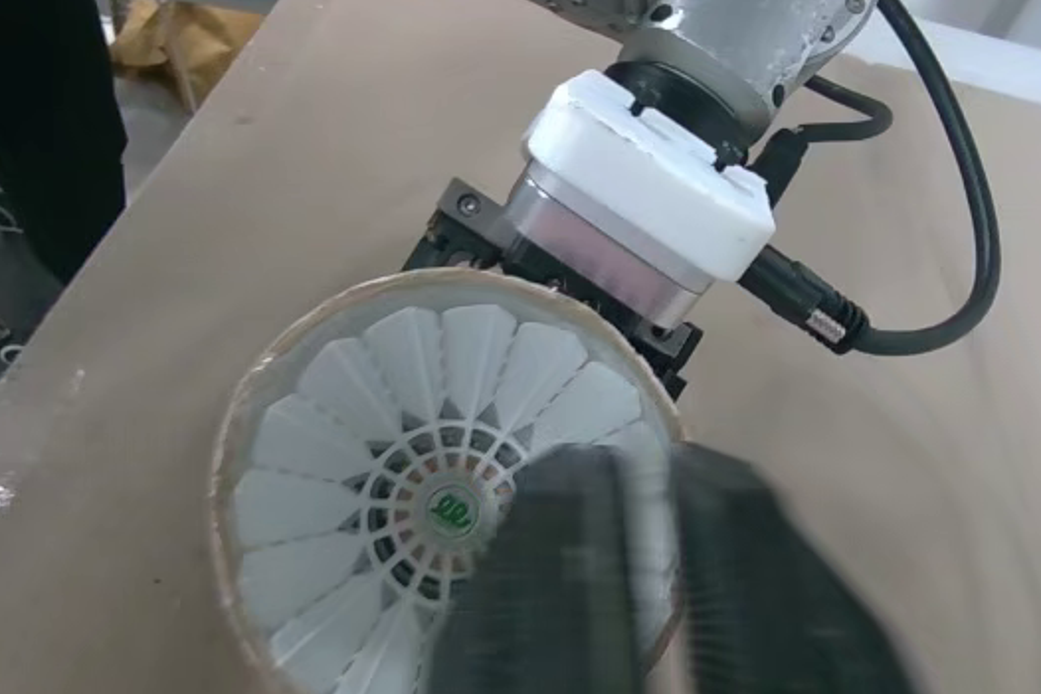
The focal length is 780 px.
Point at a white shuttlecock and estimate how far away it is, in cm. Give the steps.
Pixel: (382, 432)
Opposite edges: (221, 575), (671, 405)
Apparent size = √((671 − 221)² + (575 − 405)²) = 481 px
Real size ≈ 7.1 cm
Depth = focal length × real size / apparent size = 780 × 7.1 / 481 = 11.5 cm
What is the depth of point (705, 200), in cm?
13.2
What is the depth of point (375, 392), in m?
0.120
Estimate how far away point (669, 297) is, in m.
0.148
